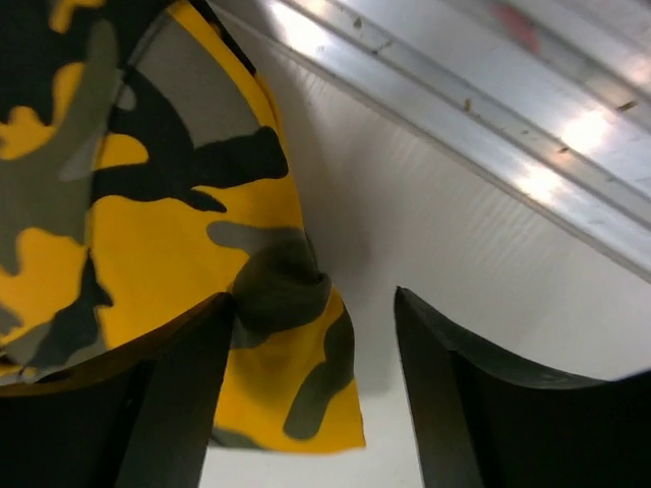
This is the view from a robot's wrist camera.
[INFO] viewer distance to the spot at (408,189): 17 cm
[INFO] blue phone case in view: no
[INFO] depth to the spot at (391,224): 17 cm
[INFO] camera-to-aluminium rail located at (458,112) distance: 15 cm
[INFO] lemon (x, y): no lemon in view
